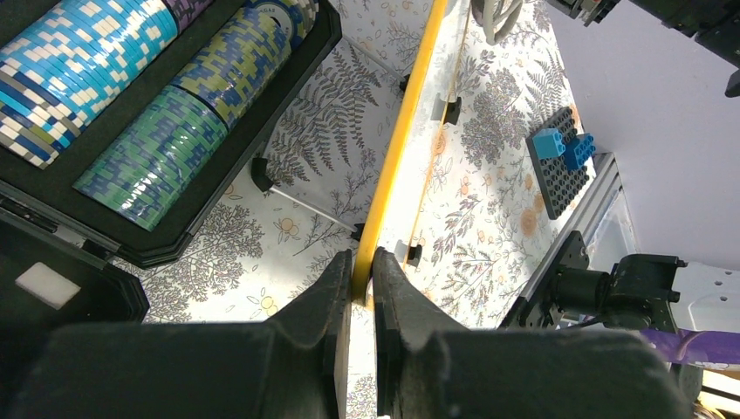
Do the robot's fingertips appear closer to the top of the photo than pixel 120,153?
No.

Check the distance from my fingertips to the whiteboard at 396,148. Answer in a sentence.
Distance from the claw tips to the whiteboard at 396,148 is estimated at 0.045 meters.

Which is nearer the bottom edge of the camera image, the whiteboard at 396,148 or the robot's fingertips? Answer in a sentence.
The robot's fingertips are nearer the bottom of the camera image than the whiteboard at 396,148.

